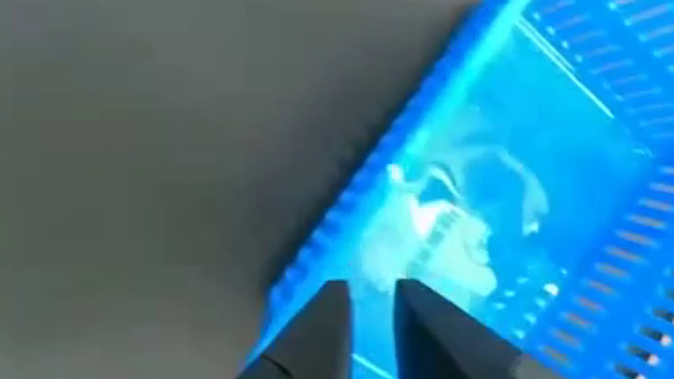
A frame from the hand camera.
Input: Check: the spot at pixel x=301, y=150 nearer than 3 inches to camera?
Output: No.
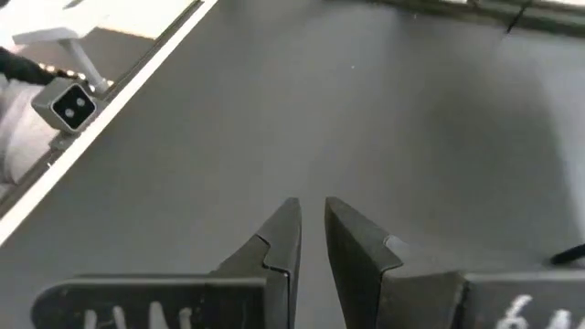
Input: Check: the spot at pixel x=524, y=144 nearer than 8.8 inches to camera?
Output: No.
